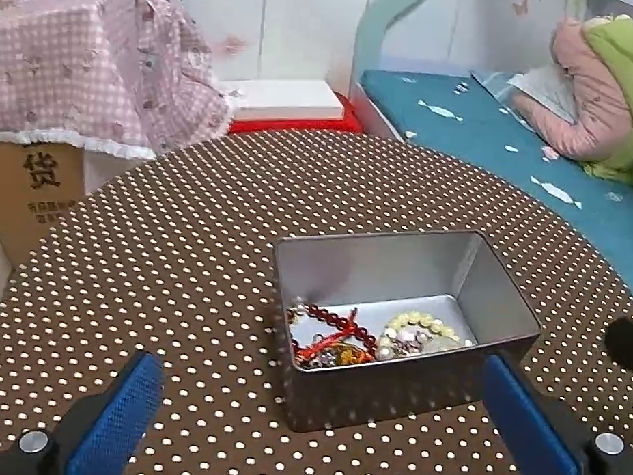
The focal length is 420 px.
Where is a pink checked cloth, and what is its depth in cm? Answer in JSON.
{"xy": [102, 65], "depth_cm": 72.1}
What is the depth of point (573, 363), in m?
0.270
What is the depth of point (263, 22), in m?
1.414
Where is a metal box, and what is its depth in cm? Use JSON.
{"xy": [451, 277], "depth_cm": 29.9}
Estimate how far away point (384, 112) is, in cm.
135.1
